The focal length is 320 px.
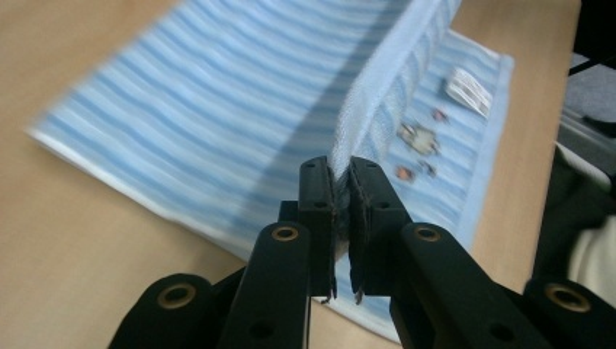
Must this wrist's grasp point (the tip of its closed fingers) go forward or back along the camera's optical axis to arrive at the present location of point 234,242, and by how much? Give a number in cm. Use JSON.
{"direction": "forward", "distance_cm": 6.9}

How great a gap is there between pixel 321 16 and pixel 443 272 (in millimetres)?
266

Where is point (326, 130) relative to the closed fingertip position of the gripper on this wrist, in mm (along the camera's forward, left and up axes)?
(109, -3, 39)

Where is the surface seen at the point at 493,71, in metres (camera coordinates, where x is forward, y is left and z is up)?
(0.272, -0.160, 0.089)

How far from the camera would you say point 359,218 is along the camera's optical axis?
0.09 m

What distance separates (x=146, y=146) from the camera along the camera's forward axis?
0.20 metres

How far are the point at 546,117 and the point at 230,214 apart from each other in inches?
10.42

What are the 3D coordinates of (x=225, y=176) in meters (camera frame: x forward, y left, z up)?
(0.198, 0.052, -0.001)

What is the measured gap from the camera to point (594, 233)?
0.26 m

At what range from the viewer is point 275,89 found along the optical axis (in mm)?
232

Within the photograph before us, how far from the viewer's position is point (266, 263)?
64 mm

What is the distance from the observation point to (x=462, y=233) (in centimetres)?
20.4

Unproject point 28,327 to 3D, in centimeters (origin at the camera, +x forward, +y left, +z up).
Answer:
(15.3, 13.7, -7.5)

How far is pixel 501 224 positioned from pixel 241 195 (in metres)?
0.17

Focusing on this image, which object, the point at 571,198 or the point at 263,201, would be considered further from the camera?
the point at 571,198

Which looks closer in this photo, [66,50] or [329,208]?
[329,208]

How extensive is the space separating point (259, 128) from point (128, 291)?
0.402 ft

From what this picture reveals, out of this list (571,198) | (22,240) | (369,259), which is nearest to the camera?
(369,259)

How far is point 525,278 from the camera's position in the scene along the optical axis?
198mm

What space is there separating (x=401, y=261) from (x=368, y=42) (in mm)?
237

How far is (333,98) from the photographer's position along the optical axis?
23.5 centimetres

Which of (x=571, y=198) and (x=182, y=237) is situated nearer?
(x=182, y=237)

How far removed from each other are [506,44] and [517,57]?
0.056ft

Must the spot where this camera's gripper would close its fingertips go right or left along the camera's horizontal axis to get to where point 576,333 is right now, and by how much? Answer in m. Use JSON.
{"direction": "right", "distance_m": 0.033}

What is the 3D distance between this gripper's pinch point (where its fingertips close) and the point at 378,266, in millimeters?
37

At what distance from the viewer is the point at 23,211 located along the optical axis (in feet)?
0.57

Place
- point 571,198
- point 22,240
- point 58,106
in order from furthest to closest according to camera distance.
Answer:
point 571,198
point 58,106
point 22,240
